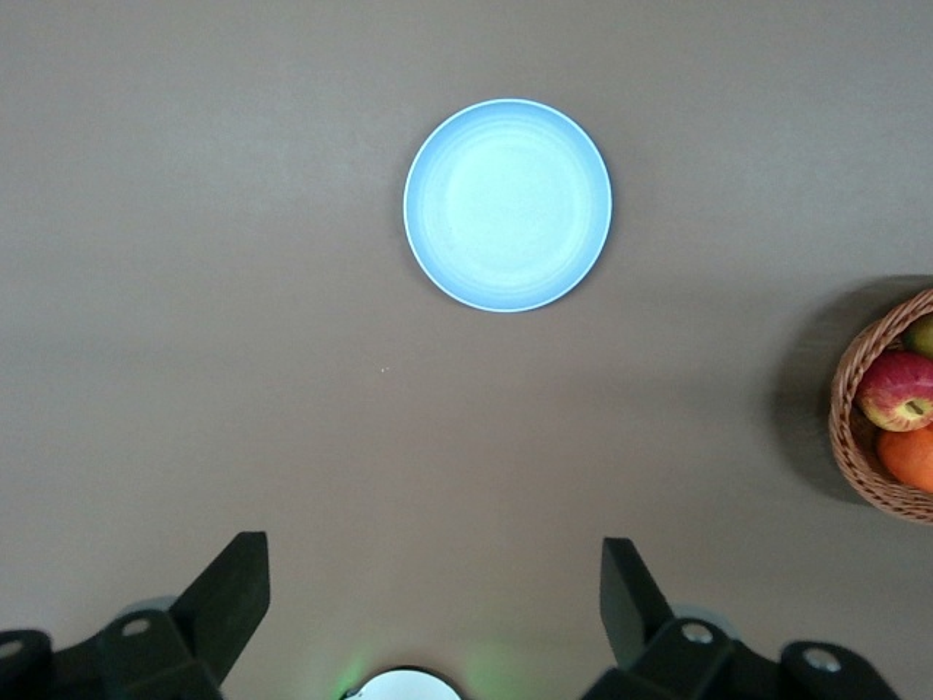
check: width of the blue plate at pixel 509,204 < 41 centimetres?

yes

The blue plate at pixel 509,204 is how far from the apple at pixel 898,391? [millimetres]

That's roughly 393 millimetres.

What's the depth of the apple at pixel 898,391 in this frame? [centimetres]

50.1 centimetres.

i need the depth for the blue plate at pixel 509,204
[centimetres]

Its depth is about 55.5 centimetres.

